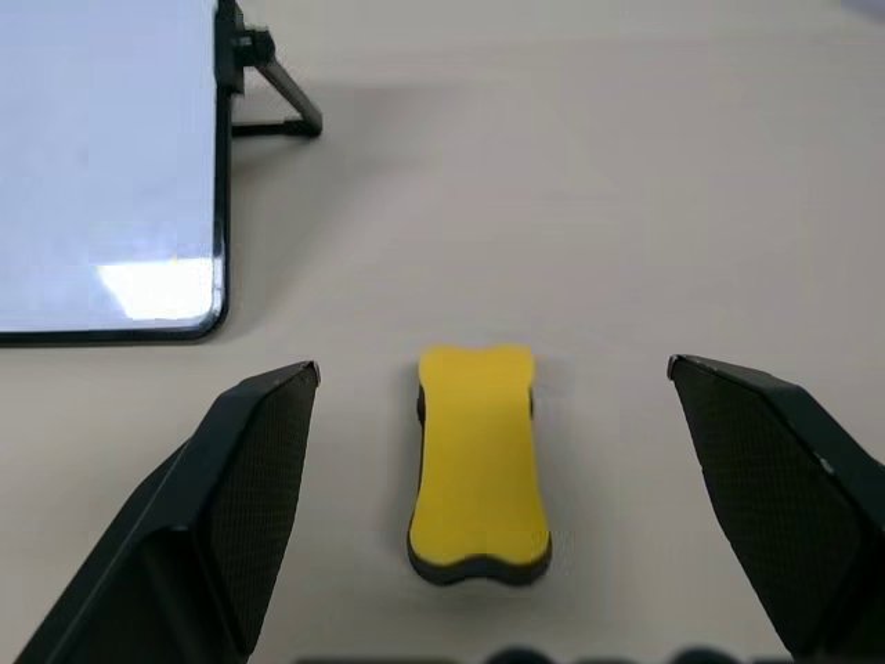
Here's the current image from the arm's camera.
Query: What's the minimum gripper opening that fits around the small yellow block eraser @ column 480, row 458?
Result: 3.3 centimeters
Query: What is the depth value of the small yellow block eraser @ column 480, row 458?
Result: 16.0 centimeters
